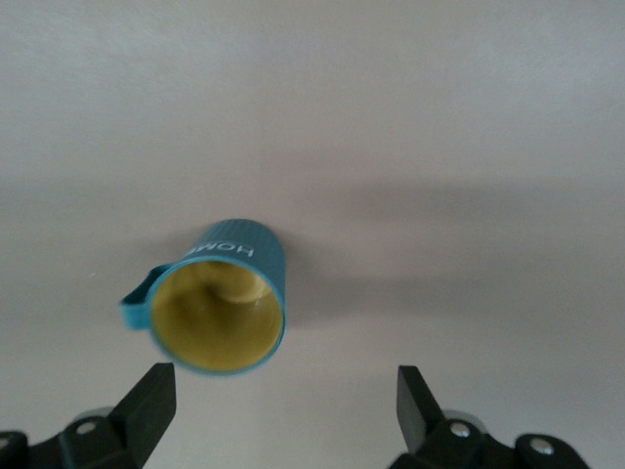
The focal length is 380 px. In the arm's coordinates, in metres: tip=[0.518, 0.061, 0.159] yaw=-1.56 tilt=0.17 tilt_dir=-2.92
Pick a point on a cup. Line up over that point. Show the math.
Cup: at (220, 309)
Spot straight below the gripper: (293, 255)
Gap right in the picture ≈ -0.058 m
Gap up in the picture ≈ -0.037 m
Picture right, in the arm's axes = (cos(yaw), sin(yaw)) = (cos(-1.56), sin(-1.56)) = (0.011, -1.000)
Picture up, in the arm's axes = (-sin(yaw), cos(yaw)) = (1.000, 0.011)
Move = gap right × picture right + gap up × picture up = -0.058 × (0.011, -1.000) + (-0.037) × (1.000, 0.011) = (-0.038, 0.058) m
Goal = tip + move = (0.518, 0.061) + (-0.038, 0.058) = (0.480, 0.119) m
Distance to move = √((-0.038)² + 0.058²) = 0.069 m
Lined up before the move (within 0.02 m)? 0.069 ≥ 0.02, so no
